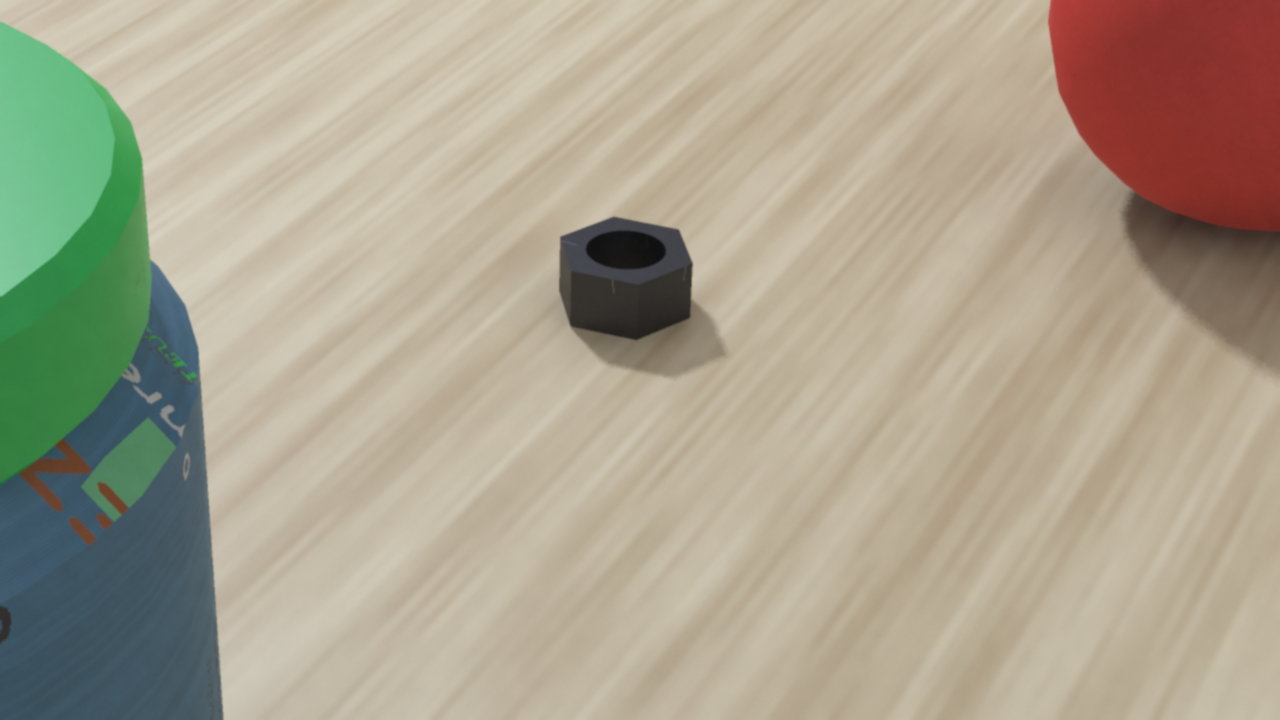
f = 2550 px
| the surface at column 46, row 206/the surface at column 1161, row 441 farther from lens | the surface at column 1161, row 441 |
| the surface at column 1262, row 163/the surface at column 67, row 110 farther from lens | the surface at column 1262, row 163 |
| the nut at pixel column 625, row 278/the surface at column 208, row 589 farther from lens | the nut at pixel column 625, row 278 |
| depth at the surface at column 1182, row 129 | 40.4 cm |
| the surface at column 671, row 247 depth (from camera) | 40.2 cm |
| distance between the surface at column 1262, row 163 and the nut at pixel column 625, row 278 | 10.2 cm |
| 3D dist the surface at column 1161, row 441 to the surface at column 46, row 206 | 22.3 cm |
